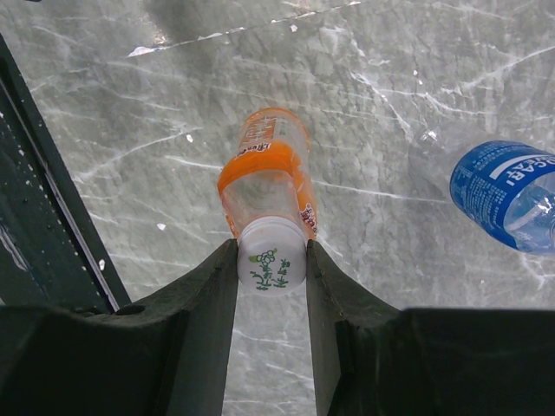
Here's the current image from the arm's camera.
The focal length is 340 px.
### Is the point at (177,346) more remote from the camera than the point at (481,102)?
Nope.

### Depth estimate for the point at (117,64), please. (in centimetres) A rough figure will do. Reply in plain English.
That's 31 centimeters.

### The point at (424,185) further away than the point at (46,39)?
Yep.

